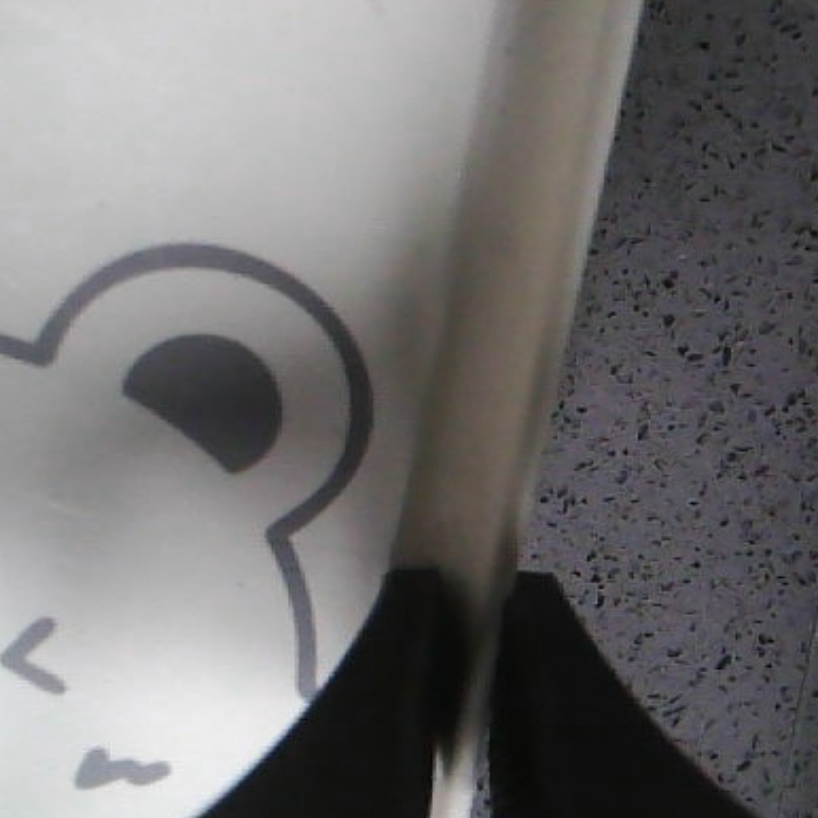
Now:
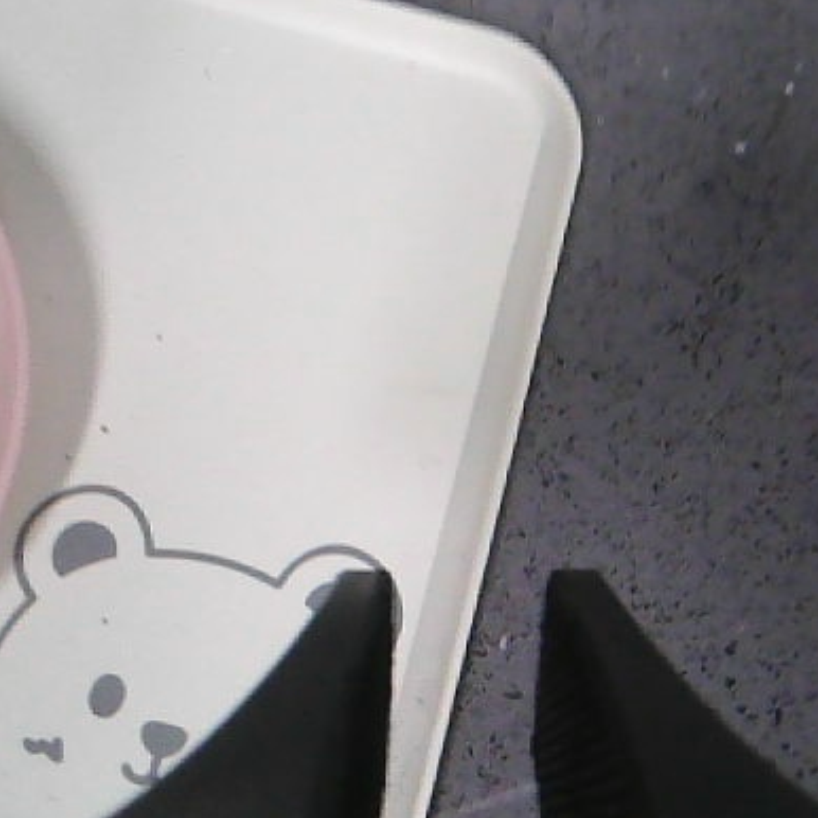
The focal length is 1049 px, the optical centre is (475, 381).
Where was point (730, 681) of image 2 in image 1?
[668, 319]
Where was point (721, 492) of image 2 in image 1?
[659, 85]
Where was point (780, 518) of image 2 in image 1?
[735, 113]
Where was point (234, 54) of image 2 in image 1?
out of view
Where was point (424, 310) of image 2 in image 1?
out of view
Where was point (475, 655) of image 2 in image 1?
hidden
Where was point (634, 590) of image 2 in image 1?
hidden
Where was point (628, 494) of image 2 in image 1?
hidden
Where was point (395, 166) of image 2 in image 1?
out of view
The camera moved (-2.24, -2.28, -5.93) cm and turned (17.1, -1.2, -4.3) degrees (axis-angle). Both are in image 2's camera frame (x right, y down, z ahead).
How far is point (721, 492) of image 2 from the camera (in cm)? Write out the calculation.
Match in image 1: (659, 85)
Lens distortion: small
Corrected for the turn = (659, 85) rotated by (-17.1, 1.2, 4.3) degrees = (684, 420)
Shift in y = 420 - 492 = -72 px
Pixels from centre = 420 - 381 = 39 px
Depth = (focal length * move down - pixels from centre * move ahead) / shift = (1049 * (-2.28) - 39 * (-5.93)) / (-72) = (-2391.72 - (-231.27)) / (-72) = -2160.45 / (-72) = 30.0 cm
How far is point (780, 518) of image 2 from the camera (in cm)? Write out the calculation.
Match in image 1: (735, 113)
Lens distortion: small
Corrected for the turn = (735, 113) rotated by (-17.1, 1.2, 4.3) degrees = (758, 451)
Shift in y = 451 - 518 = -67 px
Pixels from centre = 451 - 381 = 70 px
Depth = (focal length * move down - pixels from centre * move ahead) / shift = (1049 * (-2.28) - 70 * (-5.93)) / (-67) = (-2391.72 - (-415.1)) / (-67) = -1976.62 / (-67) = 29.5 cm
